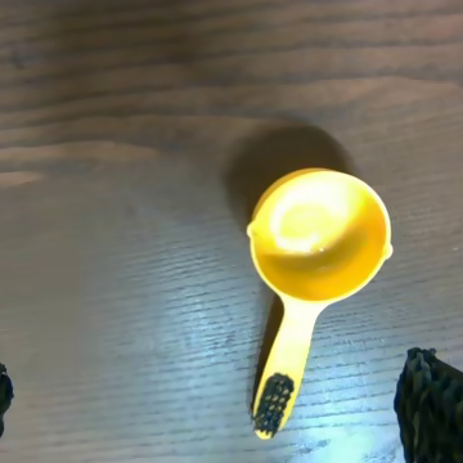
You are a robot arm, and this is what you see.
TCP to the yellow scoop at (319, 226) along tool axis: 129mm
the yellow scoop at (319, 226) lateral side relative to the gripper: right
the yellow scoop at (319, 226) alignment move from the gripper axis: right 60mm; down 23mm
